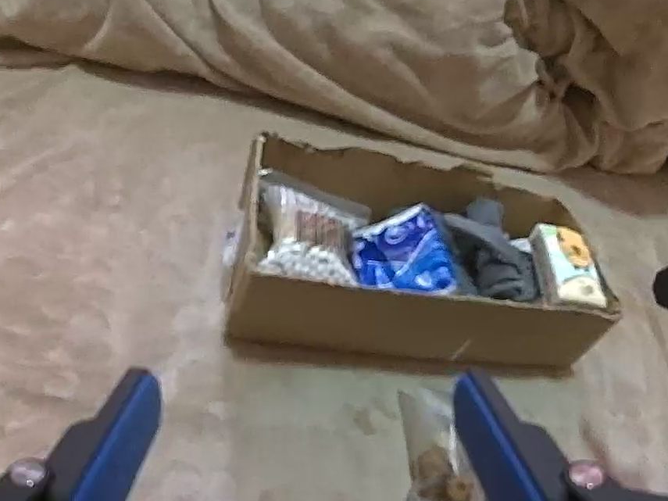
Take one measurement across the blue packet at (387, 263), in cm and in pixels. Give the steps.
Actual size ≈ 6.1 cm
Edges: (355, 274), (448, 245)
Size in pixels = sqrt((448 - 355)^2 + (274 - 245)^2) = 97 px
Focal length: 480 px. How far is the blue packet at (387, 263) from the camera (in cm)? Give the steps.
Depth = focal length * actual size / size in pixels = 480 * 6.1 / 97 = 30.2 cm
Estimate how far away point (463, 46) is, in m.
0.422
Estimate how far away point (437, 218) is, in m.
0.305
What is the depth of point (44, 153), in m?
0.359
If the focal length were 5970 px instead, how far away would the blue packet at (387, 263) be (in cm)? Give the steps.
Depth = focal length * actual size / size in pixels = 5970 * 6.1 / 97 = 375.4 cm
